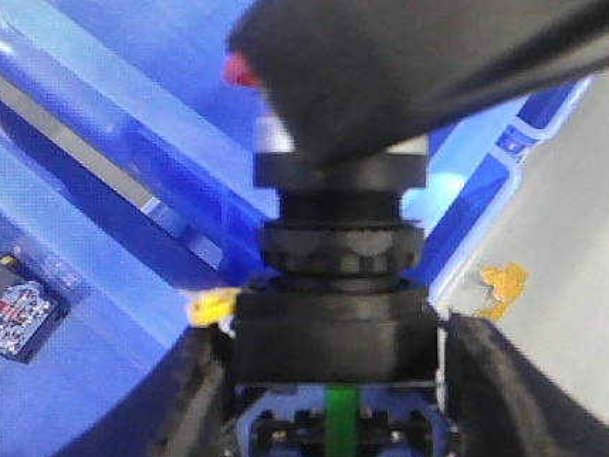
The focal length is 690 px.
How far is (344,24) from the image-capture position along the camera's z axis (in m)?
0.084

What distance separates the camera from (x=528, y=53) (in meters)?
0.080

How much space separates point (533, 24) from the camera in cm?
7.9

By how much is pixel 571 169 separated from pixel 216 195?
4.206 ft

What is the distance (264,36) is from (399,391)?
0.058 m

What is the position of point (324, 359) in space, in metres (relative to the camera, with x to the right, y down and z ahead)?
(0.003, 0.020, 0.109)

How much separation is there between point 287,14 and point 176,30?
0.371 metres

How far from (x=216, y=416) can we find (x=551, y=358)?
126.2 cm

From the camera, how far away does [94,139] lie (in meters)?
0.274

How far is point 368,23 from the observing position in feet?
0.270

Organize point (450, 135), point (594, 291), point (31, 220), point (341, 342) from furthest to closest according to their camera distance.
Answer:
point (594, 291), point (450, 135), point (31, 220), point (341, 342)

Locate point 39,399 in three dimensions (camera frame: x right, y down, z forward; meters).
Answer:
(-0.132, 0.085, 0.359)

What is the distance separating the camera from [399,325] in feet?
0.360

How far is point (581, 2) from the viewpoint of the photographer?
78mm

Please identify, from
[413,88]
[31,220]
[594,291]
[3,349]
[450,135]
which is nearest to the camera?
[413,88]

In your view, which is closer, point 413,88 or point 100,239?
point 413,88

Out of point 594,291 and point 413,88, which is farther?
point 594,291

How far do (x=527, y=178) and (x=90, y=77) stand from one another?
49.80 inches

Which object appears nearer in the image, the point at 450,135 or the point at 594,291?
the point at 450,135

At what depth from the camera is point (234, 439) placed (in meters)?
0.113

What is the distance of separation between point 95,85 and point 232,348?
0.155 m

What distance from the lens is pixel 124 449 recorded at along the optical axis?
81 mm

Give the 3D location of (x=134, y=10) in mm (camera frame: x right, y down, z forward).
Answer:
(-106, -136, 437)
